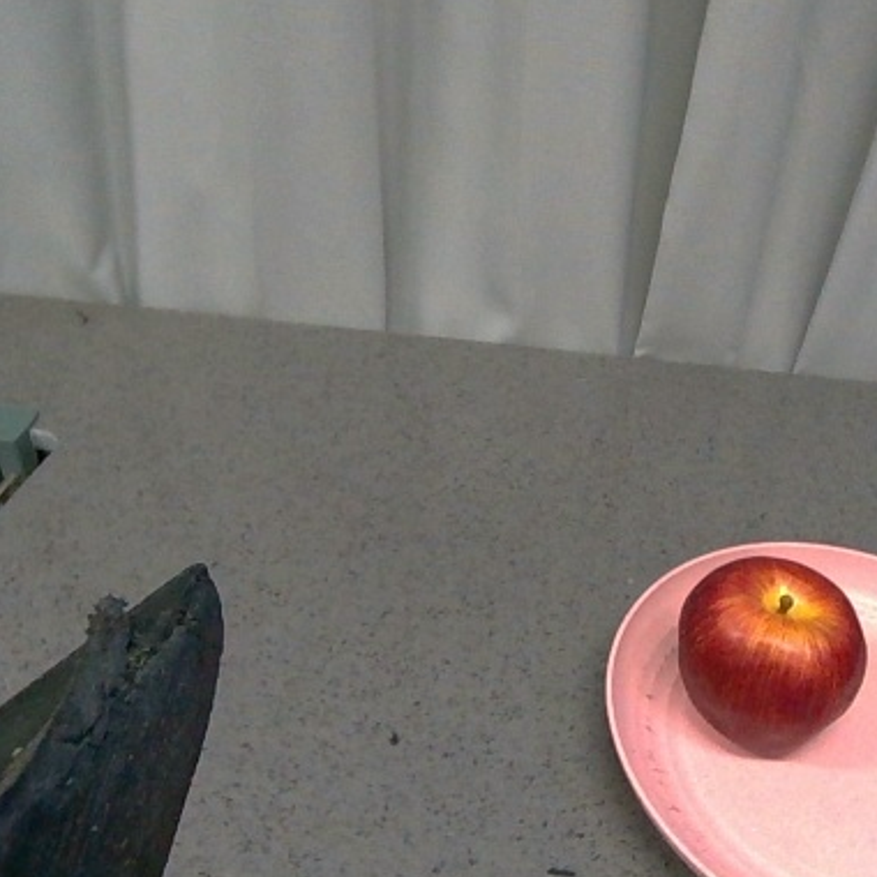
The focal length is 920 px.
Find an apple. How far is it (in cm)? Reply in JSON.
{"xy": [771, 645], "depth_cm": 38.0}
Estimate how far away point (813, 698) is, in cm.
37.8
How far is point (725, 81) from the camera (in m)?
0.598
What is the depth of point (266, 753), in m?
0.408
